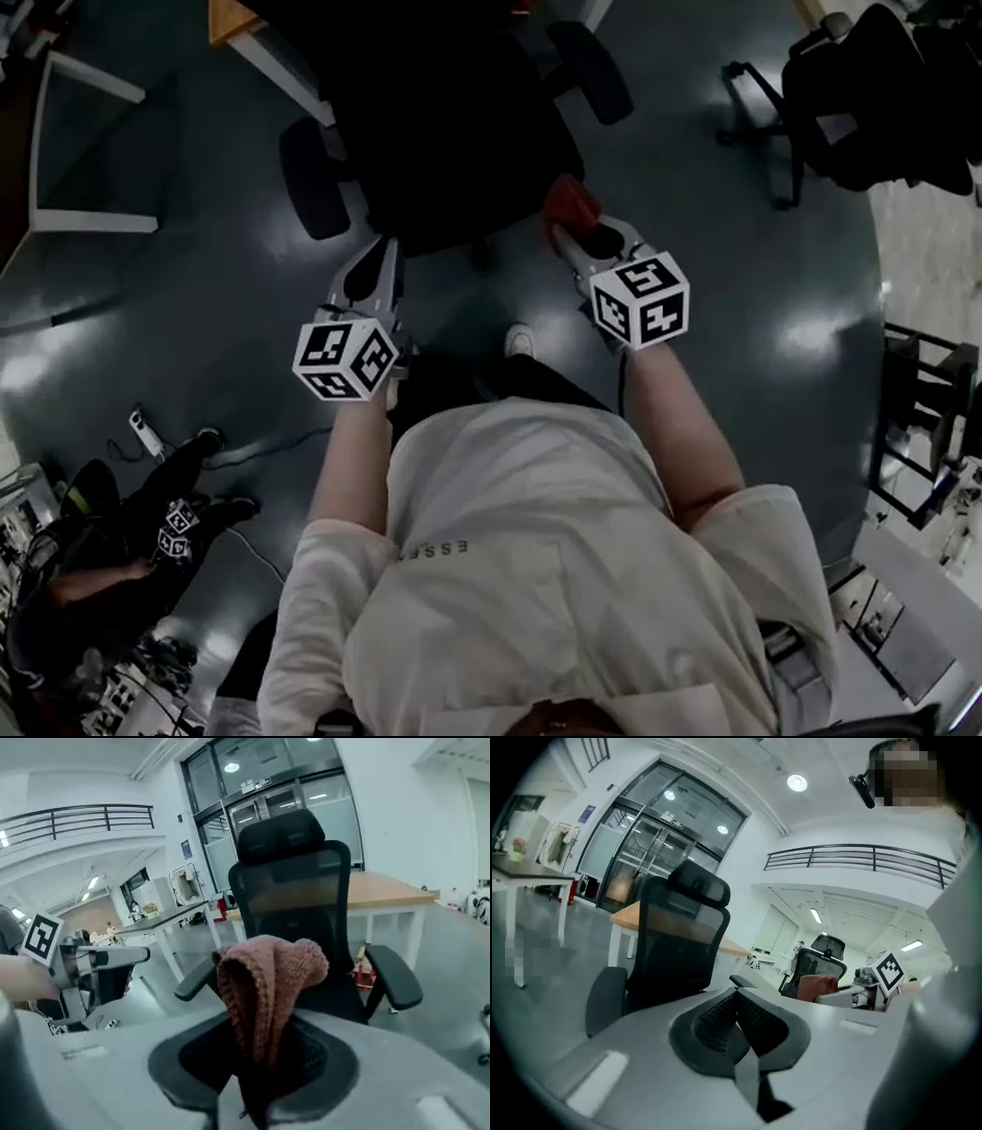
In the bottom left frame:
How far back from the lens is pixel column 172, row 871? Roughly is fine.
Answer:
389 centimetres
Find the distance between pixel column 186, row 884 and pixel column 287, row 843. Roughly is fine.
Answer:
366 centimetres
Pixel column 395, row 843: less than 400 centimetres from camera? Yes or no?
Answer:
Yes
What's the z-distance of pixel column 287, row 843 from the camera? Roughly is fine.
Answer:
56 centimetres
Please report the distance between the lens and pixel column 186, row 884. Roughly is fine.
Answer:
372 centimetres
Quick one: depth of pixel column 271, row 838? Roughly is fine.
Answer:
57 centimetres
